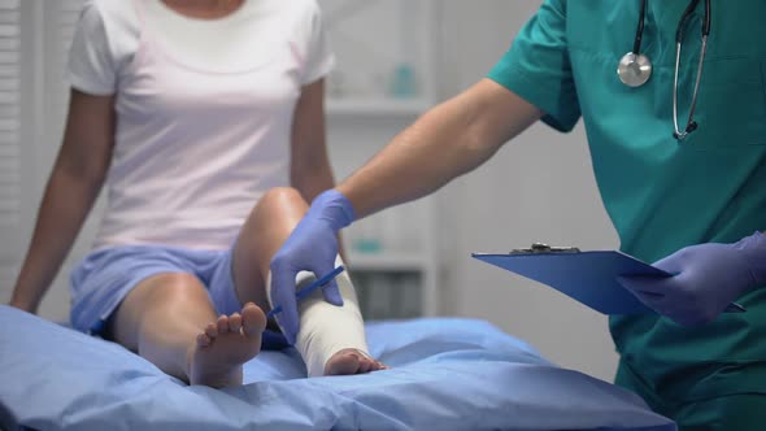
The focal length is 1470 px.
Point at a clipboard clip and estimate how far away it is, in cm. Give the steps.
Pixel: (544, 249)
Endpoints: (508, 253), (579, 249)
Size in the image = √((579 − 508)² + (253 − 249)²) = 71 px
Actual size ≈ 9.2 cm
Distance from the camera = focal length × actual size ÷ size in the image = 1470 × 9.2 ÷ 71 = 190.5 cm
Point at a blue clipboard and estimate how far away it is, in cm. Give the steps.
Pixel: (583, 275)
Endpoints: (471, 255), (744, 309)
Size in the image = √((744 − 471)² + (309 − 255)²) = 278 px
Actual size ≈ 35.9 cm
Distance from the camera = focal length × actual size ÷ size in the image = 1470 × 35.9 ÷ 278 = 189.8 cm
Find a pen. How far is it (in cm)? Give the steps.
Pixel: (309, 288)
Endpoints: (266, 317), (344, 268)
Size in the image = √((344 − 266)² + (317 − 268)²) = 92 px
Actual size ≈ 13.7 cm
Distance from the camera = focal length × actual size ÷ size in the image = 1470 × 13.7 ÷ 92 = 218.9 cm
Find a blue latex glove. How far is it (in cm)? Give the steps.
Pixel: (309, 256)
Endpoints: (282, 331), (336, 191)
Size in the image = √((336 − 282)² + (331 − 191)²) = 150 px
Actual size ≈ 22.6 cm
Distance from the camera = focal length × actual size ÷ size in the image = 1470 × 22.6 ÷ 150 = 221.5 cm
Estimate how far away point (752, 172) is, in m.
2.11
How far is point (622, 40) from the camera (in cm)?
224.7
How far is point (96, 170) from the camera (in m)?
2.72
